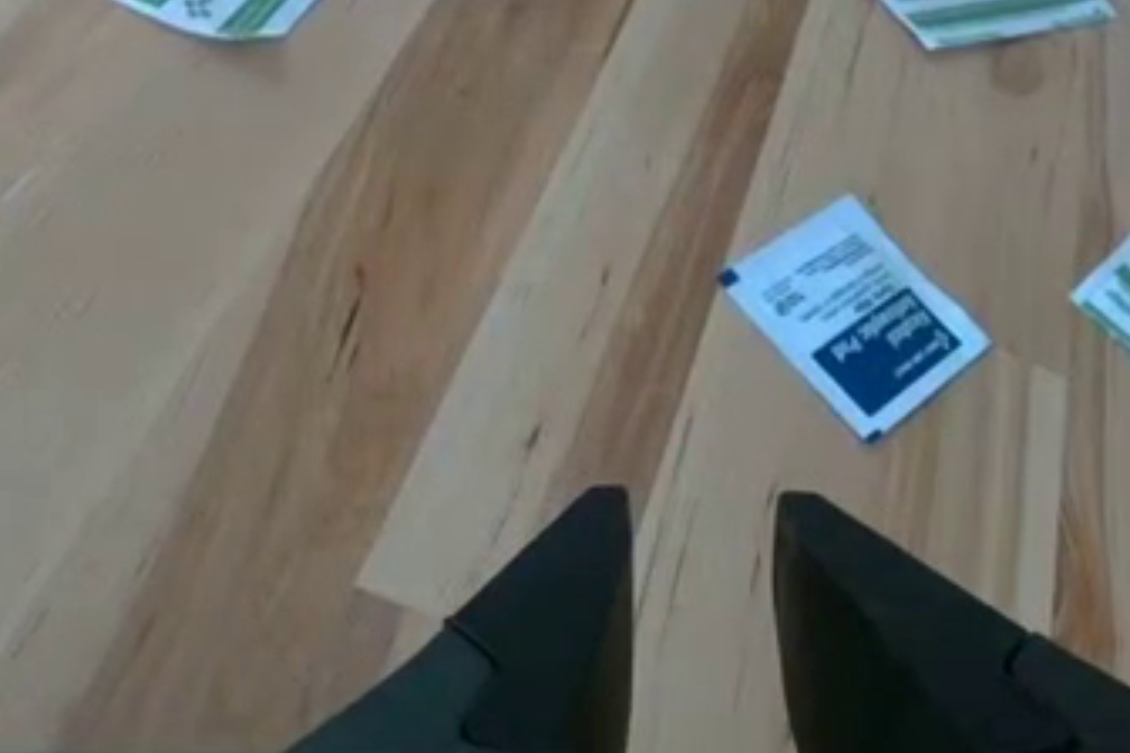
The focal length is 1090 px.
Query: What's the range from the camera to the blue-marked packet at (872, 334)? Use cm. Number only.
Result: 25.0
Query: Does the blue-marked packet at (872, 334) stretch wider than 3 cm?
Result: yes
